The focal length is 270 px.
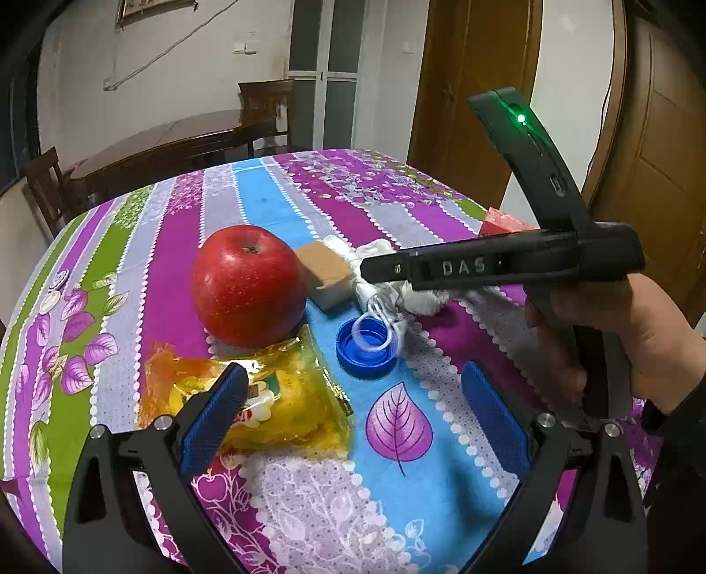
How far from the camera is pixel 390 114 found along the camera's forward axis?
6.296 feet

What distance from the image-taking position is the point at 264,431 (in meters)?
0.107

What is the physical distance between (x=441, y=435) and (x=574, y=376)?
9.2 centimetres

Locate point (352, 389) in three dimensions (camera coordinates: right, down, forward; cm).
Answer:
(-0.1, 5.9, 15.7)

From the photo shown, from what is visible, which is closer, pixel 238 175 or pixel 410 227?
pixel 410 227

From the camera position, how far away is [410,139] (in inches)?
73.08

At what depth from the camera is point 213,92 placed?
52.98 inches

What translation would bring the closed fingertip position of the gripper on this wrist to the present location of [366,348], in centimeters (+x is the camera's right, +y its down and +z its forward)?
(0.8, 0.1, 4.0)

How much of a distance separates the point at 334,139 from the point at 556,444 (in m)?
2.587

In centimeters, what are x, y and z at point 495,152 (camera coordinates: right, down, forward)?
(94.2, -94.1, 146.5)

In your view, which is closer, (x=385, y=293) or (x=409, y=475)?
(x=409, y=475)

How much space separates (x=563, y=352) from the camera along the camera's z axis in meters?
0.124

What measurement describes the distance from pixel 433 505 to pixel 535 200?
0.159 meters

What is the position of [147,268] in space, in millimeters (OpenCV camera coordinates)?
(-219, -25, 223)

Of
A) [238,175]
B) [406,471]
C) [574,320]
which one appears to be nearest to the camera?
[574,320]

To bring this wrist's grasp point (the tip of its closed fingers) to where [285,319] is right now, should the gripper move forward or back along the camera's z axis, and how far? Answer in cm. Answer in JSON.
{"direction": "forward", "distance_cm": 2.5}

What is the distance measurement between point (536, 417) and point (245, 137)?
1.106 m

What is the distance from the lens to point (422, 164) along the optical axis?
78.04 inches

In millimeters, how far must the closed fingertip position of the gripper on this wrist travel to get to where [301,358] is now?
28

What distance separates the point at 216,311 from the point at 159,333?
0.285 ft

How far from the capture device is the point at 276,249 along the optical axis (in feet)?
0.521

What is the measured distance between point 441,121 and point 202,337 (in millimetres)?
2224

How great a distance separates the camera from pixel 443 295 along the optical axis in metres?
0.186

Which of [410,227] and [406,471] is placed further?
[410,227]

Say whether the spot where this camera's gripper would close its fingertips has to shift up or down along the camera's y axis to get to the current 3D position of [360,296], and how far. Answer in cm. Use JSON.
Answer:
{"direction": "up", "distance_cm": 3.2}

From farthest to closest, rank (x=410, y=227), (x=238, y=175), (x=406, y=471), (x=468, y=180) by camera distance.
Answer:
1. (x=468, y=180)
2. (x=238, y=175)
3. (x=410, y=227)
4. (x=406, y=471)

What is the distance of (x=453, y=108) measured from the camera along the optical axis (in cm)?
159.0
